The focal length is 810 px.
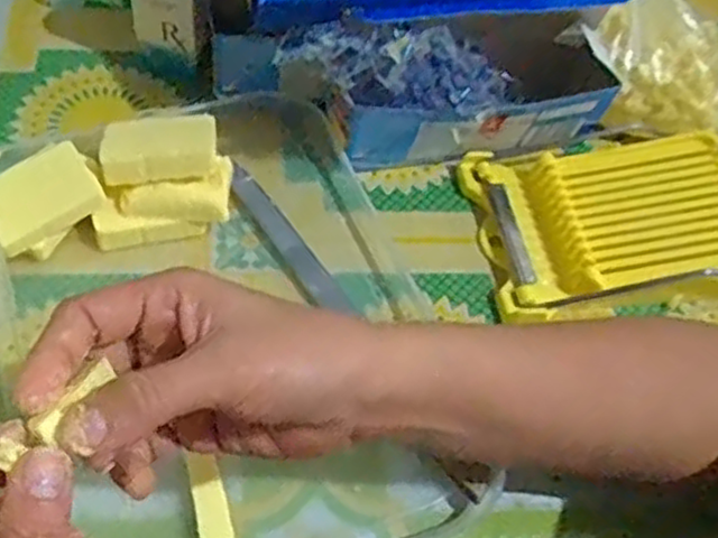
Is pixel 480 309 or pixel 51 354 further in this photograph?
pixel 480 309

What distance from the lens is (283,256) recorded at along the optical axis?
49.0cm

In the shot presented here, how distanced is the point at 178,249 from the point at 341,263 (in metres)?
0.100

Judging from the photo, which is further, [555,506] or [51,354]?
[555,506]

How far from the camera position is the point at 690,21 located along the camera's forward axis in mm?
567

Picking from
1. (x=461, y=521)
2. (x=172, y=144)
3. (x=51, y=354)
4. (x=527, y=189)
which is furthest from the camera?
(x=527, y=189)

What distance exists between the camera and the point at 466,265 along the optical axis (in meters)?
0.511

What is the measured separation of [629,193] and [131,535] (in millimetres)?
361

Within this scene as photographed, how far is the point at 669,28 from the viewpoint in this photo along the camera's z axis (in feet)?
1.837

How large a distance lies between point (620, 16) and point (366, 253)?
0.244 m

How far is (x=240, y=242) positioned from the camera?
0.498 metres

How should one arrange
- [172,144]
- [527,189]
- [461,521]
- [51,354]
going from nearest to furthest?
[51,354] → [461,521] → [172,144] → [527,189]

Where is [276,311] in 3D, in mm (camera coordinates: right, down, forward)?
(-31, 15, 296)

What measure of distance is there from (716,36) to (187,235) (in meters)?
0.378

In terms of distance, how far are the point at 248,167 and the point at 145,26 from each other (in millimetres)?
124

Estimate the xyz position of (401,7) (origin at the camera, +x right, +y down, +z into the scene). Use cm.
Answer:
(2.3, -14.8, 46.1)

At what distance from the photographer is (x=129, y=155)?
45.8 centimetres

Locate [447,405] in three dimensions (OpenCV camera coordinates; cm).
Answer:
(3.4, 5.3, 32.2)

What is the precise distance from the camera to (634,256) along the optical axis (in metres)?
0.504

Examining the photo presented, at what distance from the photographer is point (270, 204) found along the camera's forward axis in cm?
50.6

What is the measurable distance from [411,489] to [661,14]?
360 millimetres

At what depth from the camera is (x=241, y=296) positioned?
0.983 ft

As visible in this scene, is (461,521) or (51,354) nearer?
(51,354)
